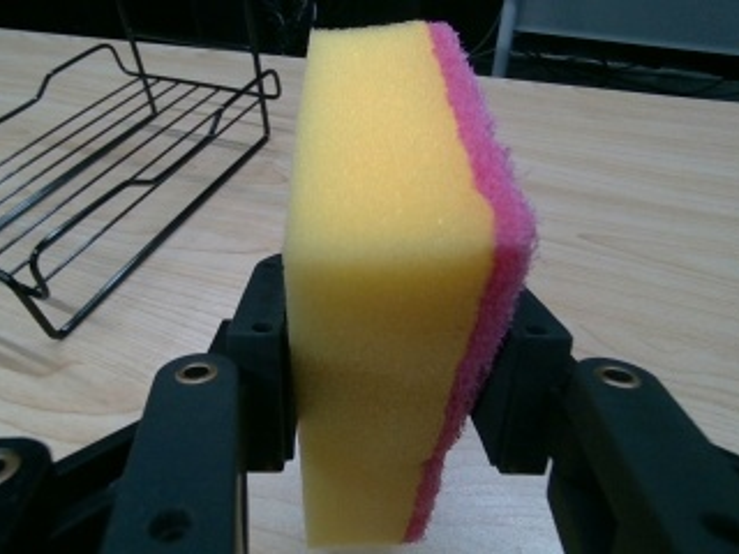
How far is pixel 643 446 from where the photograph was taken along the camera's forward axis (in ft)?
0.192

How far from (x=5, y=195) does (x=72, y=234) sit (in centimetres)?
7.9

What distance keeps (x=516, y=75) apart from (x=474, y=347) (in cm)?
202.2

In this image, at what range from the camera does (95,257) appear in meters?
0.271

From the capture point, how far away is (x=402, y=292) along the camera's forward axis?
0.062m

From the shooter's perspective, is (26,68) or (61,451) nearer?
(61,451)

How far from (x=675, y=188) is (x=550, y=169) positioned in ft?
0.224

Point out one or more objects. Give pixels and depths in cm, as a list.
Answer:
- yellow sponge [391,266]: 6.0 cm

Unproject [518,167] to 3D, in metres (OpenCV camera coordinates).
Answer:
(0.092, -0.068, 0.319)

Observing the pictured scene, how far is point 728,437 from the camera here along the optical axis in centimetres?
19.4

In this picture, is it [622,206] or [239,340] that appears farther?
[622,206]

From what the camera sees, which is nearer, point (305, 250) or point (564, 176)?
point (305, 250)

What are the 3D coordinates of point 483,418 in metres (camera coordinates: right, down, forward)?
(0.019, 0.024, 0.087)

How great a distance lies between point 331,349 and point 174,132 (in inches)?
13.77

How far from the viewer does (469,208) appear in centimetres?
6.1

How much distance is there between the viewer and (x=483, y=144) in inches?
2.76

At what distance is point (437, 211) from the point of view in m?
0.061

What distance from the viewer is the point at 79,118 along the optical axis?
0.389 meters
